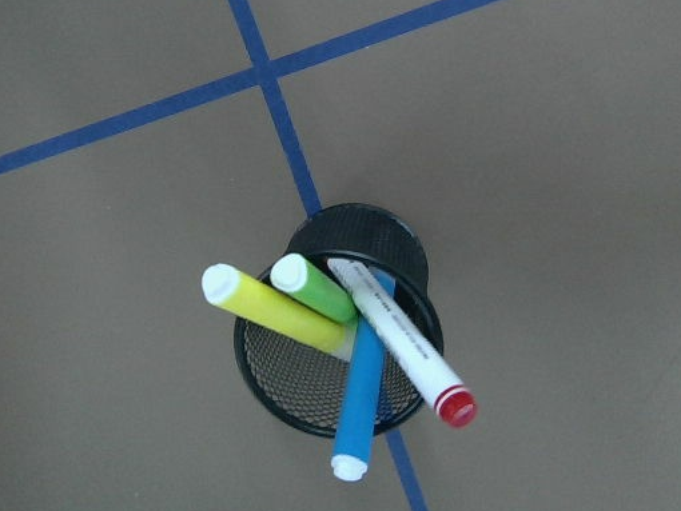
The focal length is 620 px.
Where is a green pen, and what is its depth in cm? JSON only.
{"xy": [297, 278], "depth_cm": 23.7}
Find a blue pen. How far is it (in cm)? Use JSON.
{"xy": [353, 444], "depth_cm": 23.2}
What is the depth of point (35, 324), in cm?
38.8
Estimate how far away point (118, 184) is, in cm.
36.0
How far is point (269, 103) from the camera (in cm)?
33.9
